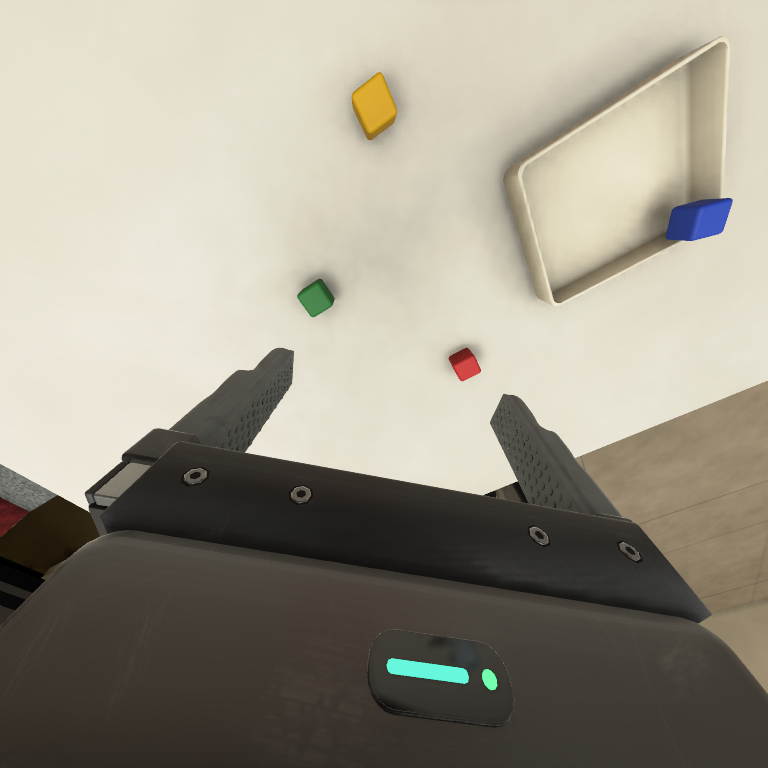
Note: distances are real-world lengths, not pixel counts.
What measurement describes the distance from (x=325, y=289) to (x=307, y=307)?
23mm

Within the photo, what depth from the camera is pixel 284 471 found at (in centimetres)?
6.1

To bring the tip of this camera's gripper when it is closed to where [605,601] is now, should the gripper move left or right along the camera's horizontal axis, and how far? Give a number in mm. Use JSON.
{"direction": "right", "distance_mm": 33}

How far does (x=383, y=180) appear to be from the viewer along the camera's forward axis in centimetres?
22.9

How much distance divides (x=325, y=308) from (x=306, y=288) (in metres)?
0.023

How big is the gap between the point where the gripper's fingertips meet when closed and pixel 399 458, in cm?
25.1

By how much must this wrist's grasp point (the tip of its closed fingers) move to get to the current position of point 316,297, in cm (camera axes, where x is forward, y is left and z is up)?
(9.5, 6.6, 7.8)

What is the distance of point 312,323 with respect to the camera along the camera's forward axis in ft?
0.930

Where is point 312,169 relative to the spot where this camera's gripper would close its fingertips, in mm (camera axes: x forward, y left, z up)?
(70, 63, 170)

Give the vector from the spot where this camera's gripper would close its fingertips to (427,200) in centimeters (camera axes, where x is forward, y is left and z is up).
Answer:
(8.5, -2.9, 15.5)

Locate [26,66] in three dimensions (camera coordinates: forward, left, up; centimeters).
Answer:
(18.7, 23.5, 20.9)

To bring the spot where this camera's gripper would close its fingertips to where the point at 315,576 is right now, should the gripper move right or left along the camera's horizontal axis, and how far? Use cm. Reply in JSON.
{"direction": "left", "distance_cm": 1.8}

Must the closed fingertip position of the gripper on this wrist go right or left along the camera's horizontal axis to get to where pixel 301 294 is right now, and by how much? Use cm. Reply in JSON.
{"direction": "left", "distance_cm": 7.9}

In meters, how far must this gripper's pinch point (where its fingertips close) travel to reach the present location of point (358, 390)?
0.177

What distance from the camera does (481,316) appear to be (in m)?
0.290

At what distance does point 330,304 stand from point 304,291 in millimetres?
24

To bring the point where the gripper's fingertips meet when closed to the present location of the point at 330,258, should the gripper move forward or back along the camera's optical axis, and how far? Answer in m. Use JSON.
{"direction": "forward", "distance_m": 0.102}

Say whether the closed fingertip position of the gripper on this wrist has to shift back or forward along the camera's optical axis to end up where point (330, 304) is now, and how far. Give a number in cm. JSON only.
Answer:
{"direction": "forward", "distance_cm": 9.9}

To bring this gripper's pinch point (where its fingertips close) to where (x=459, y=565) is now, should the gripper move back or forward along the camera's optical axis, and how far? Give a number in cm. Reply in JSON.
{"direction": "back", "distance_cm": 10.2}

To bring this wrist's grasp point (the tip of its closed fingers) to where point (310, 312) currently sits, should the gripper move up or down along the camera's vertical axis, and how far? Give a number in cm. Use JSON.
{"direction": "up", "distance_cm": 6.6}
